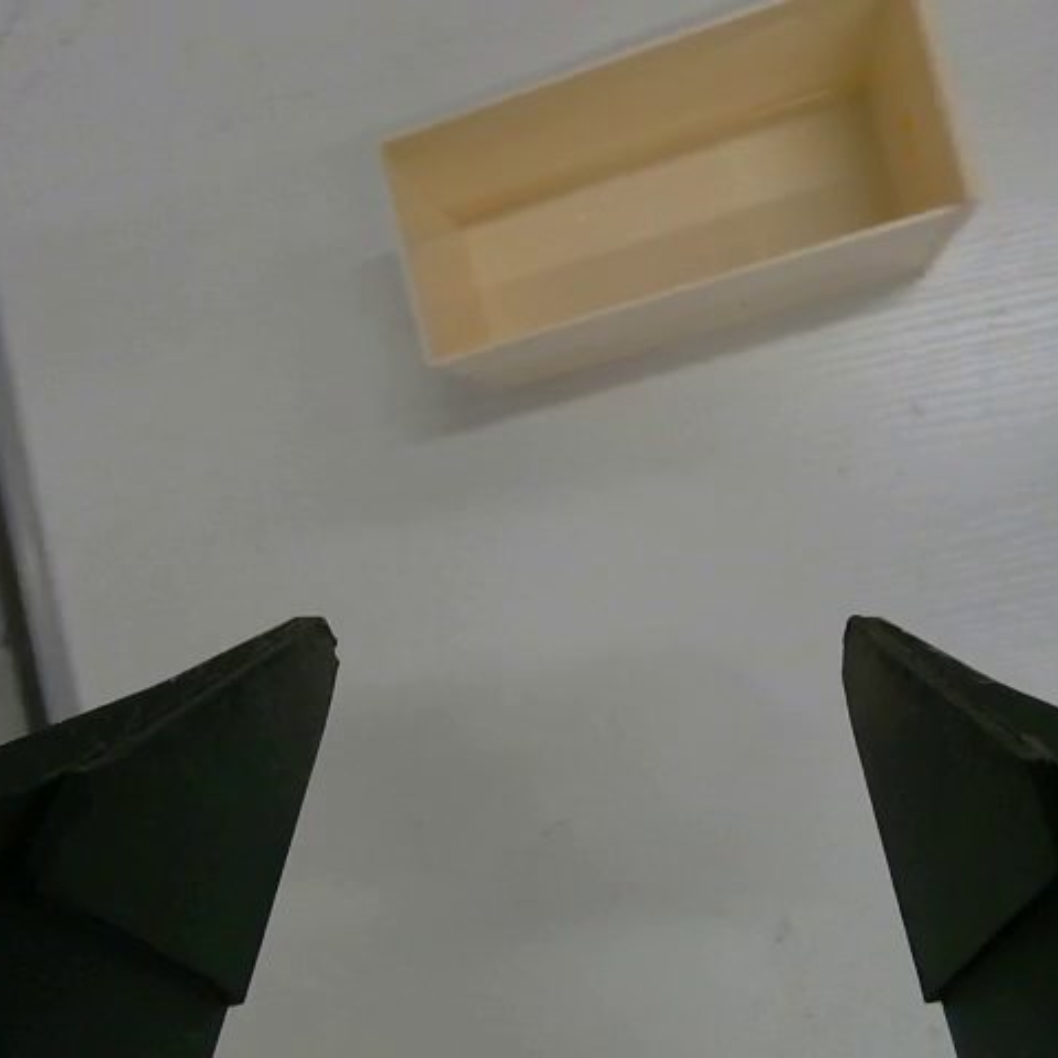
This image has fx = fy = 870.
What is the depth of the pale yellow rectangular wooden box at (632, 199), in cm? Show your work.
Actual span ≈ 16.6 cm
Edges: (404, 264), (947, 111)
Span in the image = sqrt((947 - 404)^2 + (264 - 111)^2) = 564 px
Depth = focal length * actual span / span in the image = 870 * 16.6 / 564 = 25.6 cm
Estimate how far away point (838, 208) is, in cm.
31.0
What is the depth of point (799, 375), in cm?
31.6
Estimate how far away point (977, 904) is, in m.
0.10
